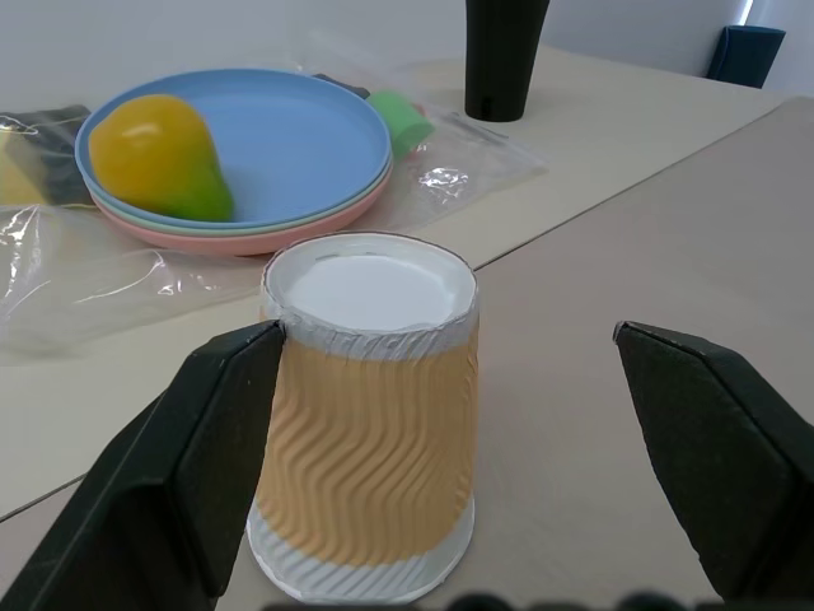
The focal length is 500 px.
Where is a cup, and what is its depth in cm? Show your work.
Location: (504, 28)
Opposite edges: (467, 60), (533, 61)
Span in the image = √((533 - 467)² + (61 - 60)²) = 66 px
Physical span ≈ 6.4 cm
Distance = focal length · physical span / span in the image = 500 · 6.4 / 66 = 48.5 cm
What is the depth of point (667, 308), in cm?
26.0
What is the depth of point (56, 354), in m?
0.221
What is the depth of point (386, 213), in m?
0.328
